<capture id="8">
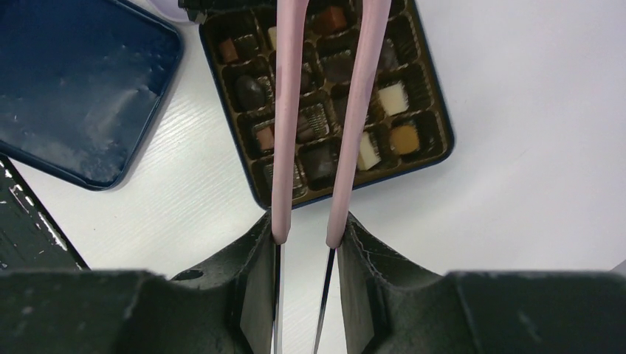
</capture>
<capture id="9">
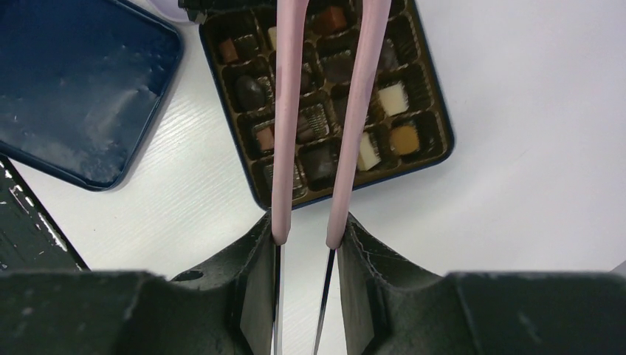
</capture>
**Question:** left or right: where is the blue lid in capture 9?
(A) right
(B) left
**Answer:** B

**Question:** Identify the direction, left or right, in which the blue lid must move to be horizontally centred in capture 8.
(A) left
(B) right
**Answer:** B

